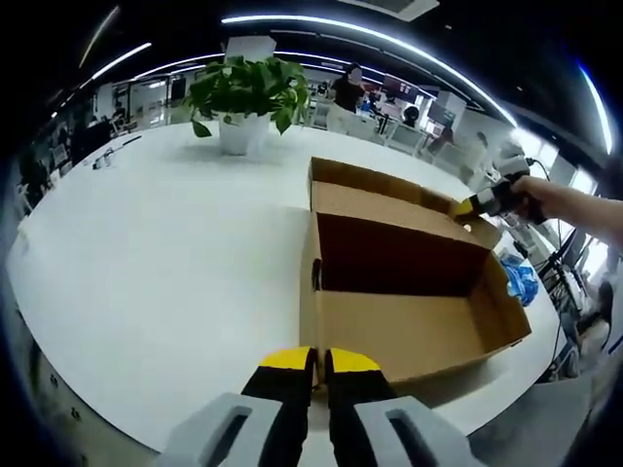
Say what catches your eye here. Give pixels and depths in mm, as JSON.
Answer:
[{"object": "lid", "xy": [389, 195], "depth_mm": 337}, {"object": "shoe box", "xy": [409, 331], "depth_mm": 215}, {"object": "potted plant", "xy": [243, 97], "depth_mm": 332}, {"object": "white table", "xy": [156, 263], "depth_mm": 211}]

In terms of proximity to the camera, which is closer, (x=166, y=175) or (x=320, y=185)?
(x=320, y=185)

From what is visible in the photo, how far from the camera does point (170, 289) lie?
0.194m

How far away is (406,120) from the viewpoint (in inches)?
77.81

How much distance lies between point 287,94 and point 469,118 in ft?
20.078

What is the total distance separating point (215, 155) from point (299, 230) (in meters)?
0.392

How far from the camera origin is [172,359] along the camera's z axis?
0.469ft

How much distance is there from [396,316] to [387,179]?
0.756 ft

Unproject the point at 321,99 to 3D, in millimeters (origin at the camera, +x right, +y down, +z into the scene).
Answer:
(7, -2198, 2318)

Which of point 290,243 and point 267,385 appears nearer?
point 267,385

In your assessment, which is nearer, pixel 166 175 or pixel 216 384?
pixel 216 384

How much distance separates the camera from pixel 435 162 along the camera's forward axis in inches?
96.83

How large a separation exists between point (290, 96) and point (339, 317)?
20.74 inches

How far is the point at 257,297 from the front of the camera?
8.67 inches

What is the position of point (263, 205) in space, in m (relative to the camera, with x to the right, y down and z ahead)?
(-0.101, -0.084, 0.343)

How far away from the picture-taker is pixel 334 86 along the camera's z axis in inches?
80.18

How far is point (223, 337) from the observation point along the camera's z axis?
178mm

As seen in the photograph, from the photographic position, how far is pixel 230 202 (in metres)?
0.331
